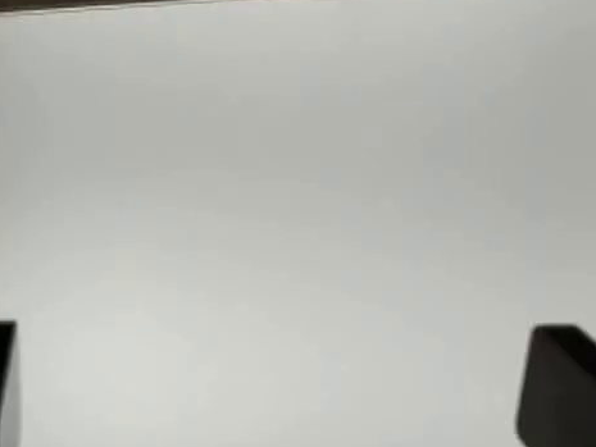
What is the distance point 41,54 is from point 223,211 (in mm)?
161

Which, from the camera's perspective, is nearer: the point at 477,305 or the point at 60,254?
the point at 60,254

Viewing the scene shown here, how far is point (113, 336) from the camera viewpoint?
627mm

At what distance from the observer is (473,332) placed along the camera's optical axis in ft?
2.43

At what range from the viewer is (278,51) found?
60.1 cm

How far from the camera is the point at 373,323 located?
70.3cm

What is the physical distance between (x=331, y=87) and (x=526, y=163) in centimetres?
16.1

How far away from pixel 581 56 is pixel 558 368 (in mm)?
561

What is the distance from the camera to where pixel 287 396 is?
698mm

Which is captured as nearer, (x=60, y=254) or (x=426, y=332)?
(x=60, y=254)

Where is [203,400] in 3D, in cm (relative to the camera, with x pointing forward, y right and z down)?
(67.3, -6.8, 12.7)

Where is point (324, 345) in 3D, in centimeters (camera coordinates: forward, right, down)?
(69.4, 1.8, 8.8)

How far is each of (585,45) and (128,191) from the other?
321 mm

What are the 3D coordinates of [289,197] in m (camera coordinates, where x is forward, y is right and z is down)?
(0.641, -0.007, -0.017)

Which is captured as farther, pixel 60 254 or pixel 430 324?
pixel 430 324

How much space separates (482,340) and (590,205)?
0.402 ft

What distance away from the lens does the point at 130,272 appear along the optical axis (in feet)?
2.02

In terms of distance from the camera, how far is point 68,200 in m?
0.58

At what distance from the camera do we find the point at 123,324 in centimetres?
62.7

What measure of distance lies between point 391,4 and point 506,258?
8.43 inches

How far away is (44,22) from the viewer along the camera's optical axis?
0.54m
